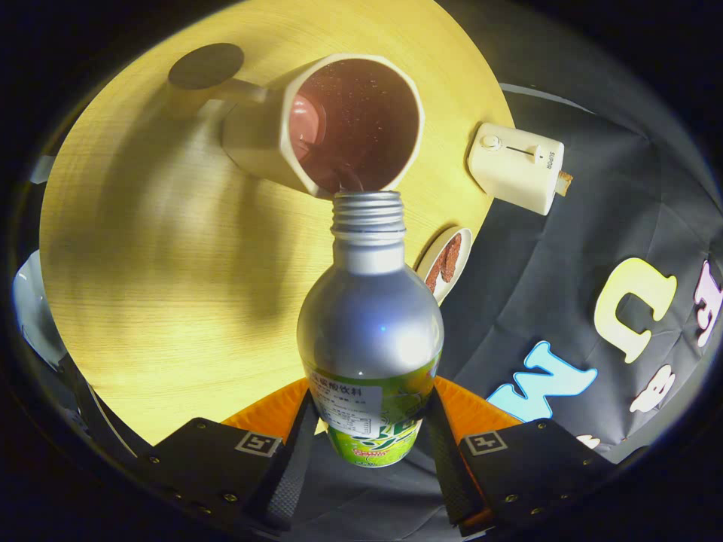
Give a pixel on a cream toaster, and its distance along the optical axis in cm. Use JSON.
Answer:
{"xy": [515, 167], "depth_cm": 32.5}

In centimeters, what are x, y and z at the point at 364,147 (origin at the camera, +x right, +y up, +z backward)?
(0.1, 9.4, -14.4)

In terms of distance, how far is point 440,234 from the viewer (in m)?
0.452

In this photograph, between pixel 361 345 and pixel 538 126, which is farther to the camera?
pixel 538 126

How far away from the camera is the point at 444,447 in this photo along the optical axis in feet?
0.237

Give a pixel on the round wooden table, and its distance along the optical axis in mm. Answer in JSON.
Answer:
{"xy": [170, 248], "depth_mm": 149}

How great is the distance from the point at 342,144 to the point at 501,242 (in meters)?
0.679

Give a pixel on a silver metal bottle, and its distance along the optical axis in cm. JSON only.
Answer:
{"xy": [370, 316], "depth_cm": 8.1}

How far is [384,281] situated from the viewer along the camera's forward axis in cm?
8.7

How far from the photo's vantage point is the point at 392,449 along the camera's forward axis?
107 millimetres

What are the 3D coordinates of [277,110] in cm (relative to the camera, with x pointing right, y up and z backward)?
(-3.4, 7.3, -7.3)

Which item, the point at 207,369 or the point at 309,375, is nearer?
the point at 309,375

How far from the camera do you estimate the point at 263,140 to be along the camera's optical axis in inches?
3.60

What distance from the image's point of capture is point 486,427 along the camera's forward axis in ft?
0.245

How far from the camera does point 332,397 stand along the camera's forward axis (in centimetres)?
9.2

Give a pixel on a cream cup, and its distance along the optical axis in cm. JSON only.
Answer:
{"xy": [336, 124], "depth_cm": 15.4}

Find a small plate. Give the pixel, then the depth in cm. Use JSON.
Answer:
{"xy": [445, 263], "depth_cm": 47.4}

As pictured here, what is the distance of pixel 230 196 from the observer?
0.550 ft

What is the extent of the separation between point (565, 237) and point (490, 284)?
1.002 feet

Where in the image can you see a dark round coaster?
(206, 65)

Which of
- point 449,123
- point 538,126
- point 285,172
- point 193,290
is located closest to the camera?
point 285,172

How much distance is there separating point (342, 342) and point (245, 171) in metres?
0.166

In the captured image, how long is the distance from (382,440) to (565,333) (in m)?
0.742
